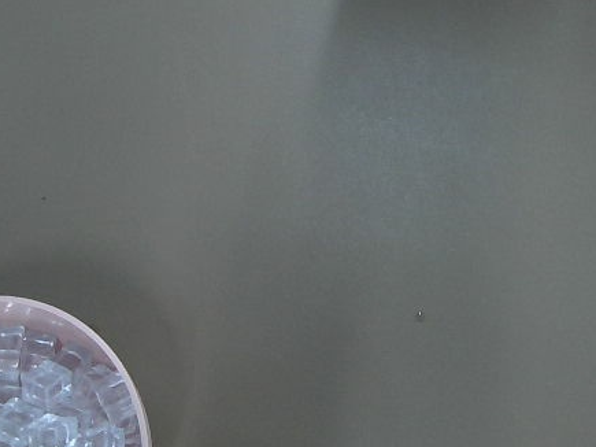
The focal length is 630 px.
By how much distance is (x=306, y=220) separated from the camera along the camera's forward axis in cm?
47.7

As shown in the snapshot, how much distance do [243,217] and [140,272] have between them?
3.45 inches

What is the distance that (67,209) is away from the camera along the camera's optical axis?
48.9 centimetres

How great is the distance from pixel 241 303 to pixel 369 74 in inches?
8.18

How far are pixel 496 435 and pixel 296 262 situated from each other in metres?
0.18

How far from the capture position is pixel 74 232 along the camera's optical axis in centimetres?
48.2

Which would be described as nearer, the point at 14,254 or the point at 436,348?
the point at 436,348

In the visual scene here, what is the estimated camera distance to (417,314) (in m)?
0.45

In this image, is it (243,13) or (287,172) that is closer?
(287,172)

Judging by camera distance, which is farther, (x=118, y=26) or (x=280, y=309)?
(x=118, y=26)

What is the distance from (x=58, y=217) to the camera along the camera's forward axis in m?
0.49

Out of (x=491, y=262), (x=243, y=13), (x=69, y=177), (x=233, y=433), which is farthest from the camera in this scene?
(x=243, y=13)

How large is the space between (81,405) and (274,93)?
275mm

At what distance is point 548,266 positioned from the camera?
0.46m

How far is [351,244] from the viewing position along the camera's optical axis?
1.542 ft

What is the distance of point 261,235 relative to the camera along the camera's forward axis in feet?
1.56

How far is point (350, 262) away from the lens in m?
0.47

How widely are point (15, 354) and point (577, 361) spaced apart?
0.38 meters

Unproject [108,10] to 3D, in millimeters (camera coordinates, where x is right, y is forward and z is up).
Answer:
(-160, 541, 180)

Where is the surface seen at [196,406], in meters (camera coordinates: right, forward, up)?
(-0.072, 0.439, -0.129)

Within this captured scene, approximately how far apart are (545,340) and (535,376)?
0.086 feet

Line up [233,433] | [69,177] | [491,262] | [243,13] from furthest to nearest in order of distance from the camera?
1. [243,13]
2. [69,177]
3. [491,262]
4. [233,433]

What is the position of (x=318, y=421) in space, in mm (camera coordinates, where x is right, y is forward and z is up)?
(14, 433, -137)
